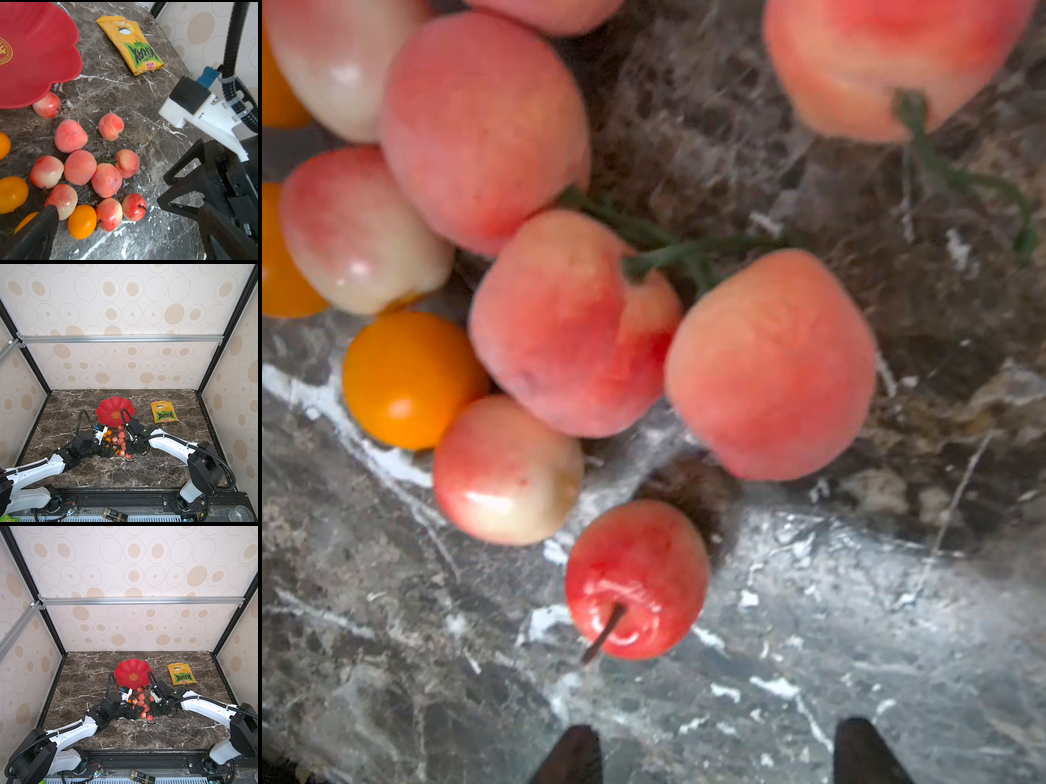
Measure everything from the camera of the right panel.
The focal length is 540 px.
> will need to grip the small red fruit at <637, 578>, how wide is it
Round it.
3 centimeters
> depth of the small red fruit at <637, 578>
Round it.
12 centimeters
